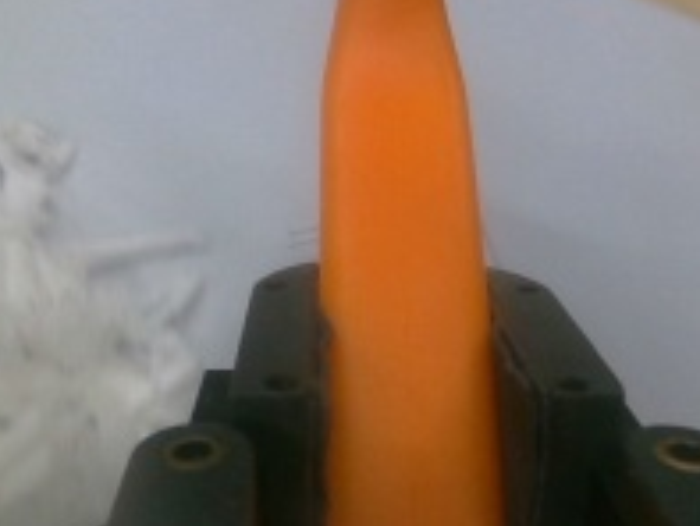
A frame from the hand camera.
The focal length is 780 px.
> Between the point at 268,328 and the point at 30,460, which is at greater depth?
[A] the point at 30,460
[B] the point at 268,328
A
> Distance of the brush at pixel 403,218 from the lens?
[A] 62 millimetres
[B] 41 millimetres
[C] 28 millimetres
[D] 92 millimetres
D
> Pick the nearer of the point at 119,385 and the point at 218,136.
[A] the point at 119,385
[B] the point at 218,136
A
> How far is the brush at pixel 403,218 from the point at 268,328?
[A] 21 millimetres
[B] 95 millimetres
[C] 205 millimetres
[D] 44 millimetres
A
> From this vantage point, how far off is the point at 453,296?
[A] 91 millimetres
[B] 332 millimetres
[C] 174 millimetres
A
